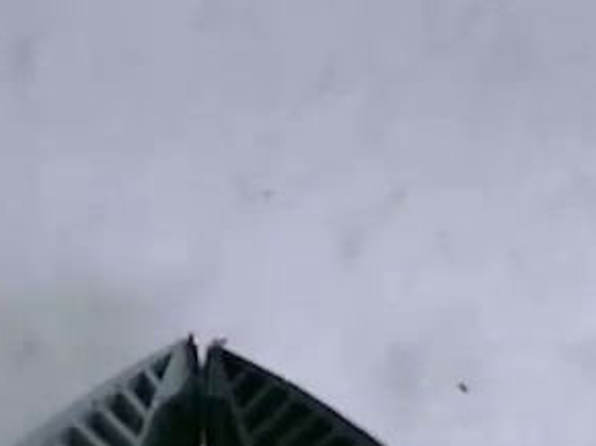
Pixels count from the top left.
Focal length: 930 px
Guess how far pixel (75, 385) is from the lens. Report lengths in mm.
Roughly 151 millimeters
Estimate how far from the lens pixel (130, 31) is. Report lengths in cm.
Roughly 16.1 centimeters
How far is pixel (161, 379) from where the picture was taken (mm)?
Roughly 120 millimeters
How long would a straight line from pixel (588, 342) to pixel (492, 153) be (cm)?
Roughly 3.5 centimeters
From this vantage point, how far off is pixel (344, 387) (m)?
Roughly 0.153 meters
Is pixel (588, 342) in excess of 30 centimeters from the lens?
No
